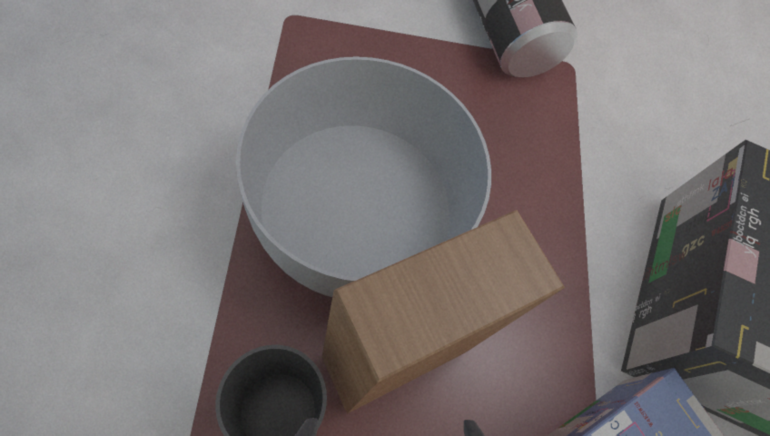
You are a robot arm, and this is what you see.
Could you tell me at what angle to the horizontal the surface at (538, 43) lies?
90°
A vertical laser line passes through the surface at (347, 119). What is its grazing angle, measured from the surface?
15°
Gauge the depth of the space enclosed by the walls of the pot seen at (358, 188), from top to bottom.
56 mm
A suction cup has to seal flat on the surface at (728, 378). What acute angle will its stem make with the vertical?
90°
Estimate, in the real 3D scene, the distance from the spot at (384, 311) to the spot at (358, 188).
162 mm
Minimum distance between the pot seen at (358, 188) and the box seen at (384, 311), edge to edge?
7 mm
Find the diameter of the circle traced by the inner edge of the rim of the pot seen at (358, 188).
125 mm
